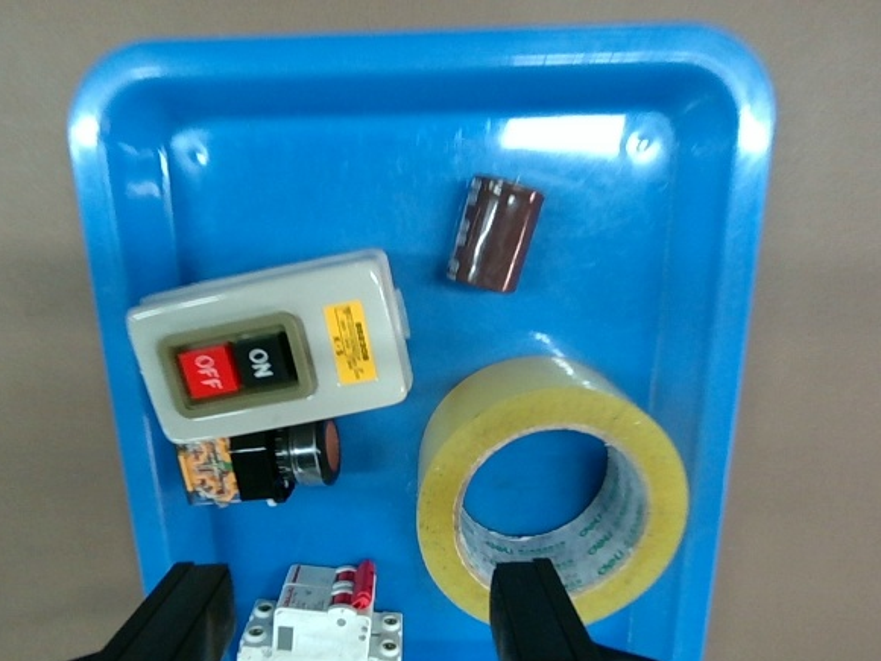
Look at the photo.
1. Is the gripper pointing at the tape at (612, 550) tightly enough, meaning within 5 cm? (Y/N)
N.
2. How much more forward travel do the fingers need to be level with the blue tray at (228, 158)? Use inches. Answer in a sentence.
To be level with the blue tray at (228, 158), the gripper must still advance 3.7 in.
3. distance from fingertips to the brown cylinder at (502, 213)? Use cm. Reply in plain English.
Straight-line range from the fingertips to the brown cylinder at (502, 213): 14.6 cm.
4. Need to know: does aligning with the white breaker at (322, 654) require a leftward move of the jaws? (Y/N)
Y.
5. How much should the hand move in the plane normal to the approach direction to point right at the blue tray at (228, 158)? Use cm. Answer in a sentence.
In the gripper frame, pointing the fingers straight at the blue tray at (228, 158) calls for a shift of 6.2 cm to the left and 14.3 cm up.
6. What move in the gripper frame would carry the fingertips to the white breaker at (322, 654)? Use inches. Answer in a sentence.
The hand-frame displacement from the fingertips to the white breaker at (322, 654) is 1.0 in to the left, 3.1 in down and 4.0 in forward.
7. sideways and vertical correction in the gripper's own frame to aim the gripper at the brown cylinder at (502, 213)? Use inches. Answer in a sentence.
To line the gripper up with the brown cylinder at (502, 213) in its own frame, it should move 1.9 in to the right and 4.6 in up.
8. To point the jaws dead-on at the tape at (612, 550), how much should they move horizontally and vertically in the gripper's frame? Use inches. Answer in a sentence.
To line the gripper up with the tape at (612, 550) in its own frame, it should move 4.0 in to the right and 0.9 in down.
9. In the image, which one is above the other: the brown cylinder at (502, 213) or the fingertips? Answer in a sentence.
The brown cylinder at (502, 213) appears above the fingertips in the image.
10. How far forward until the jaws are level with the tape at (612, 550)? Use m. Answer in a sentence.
The along-axis distance from the fingertips to the tape at (612, 550) works out to 0.087 m.
